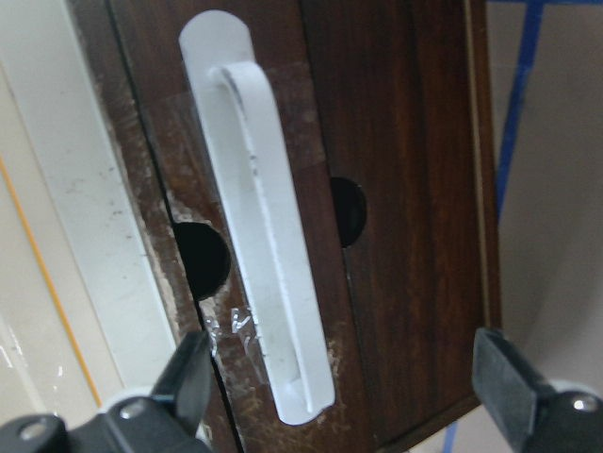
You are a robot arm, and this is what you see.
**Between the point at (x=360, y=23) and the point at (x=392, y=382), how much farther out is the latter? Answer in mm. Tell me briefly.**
58 millimeters farther.

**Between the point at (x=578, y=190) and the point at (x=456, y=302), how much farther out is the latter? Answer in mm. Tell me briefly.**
47 millimeters farther.

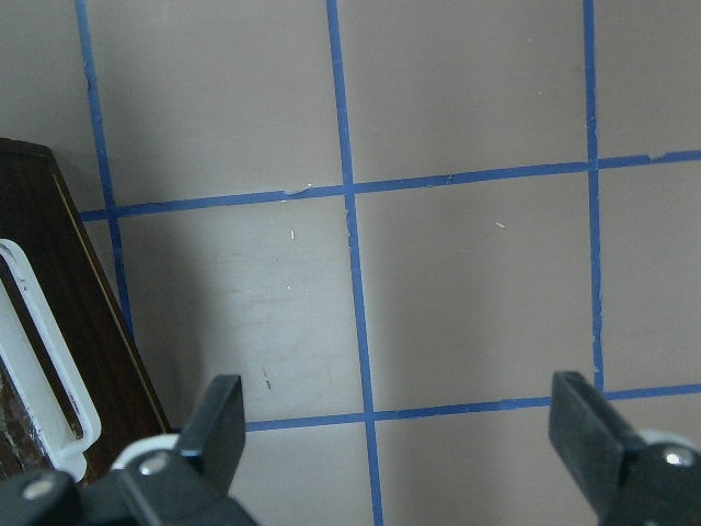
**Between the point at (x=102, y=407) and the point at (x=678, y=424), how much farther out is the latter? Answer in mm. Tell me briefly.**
92 millimeters farther.

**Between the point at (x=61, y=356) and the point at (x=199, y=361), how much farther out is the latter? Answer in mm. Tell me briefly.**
167 millimeters farther.

